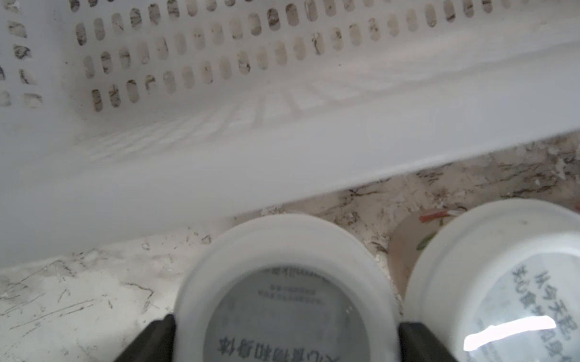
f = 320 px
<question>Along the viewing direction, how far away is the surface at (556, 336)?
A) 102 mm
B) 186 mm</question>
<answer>A</answer>
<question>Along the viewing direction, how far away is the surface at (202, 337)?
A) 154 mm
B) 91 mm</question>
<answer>B</answer>
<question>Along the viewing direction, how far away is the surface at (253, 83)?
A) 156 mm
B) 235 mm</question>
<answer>A</answer>
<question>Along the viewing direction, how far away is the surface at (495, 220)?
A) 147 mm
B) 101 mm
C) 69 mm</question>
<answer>B</answer>
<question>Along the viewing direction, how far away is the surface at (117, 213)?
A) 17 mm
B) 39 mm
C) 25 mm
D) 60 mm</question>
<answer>D</answer>
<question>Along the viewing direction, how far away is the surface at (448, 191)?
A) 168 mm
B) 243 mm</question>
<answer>A</answer>
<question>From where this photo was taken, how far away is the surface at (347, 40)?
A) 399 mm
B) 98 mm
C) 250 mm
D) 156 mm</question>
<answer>D</answer>
